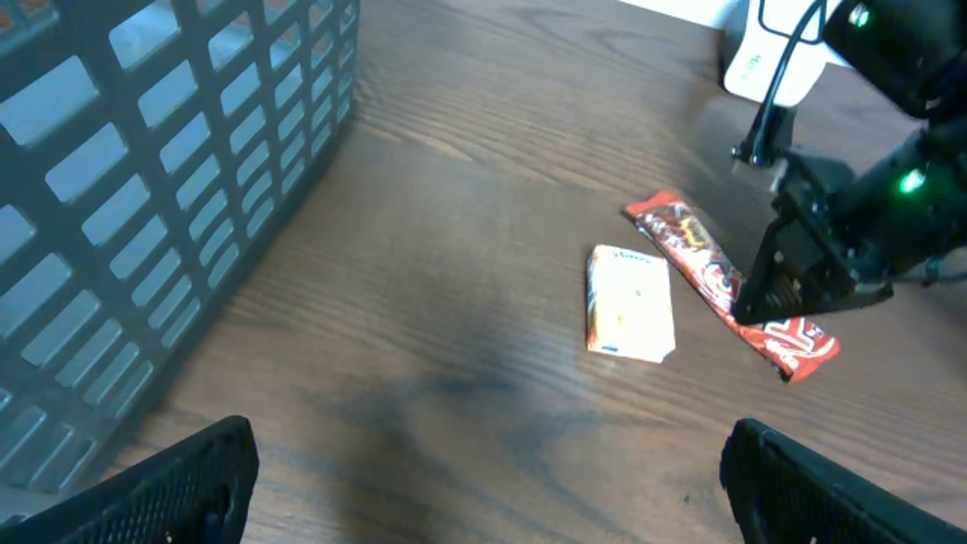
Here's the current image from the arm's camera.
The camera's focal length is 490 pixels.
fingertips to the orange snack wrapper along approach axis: 219 millimeters
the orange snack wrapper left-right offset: 215 millimeters right
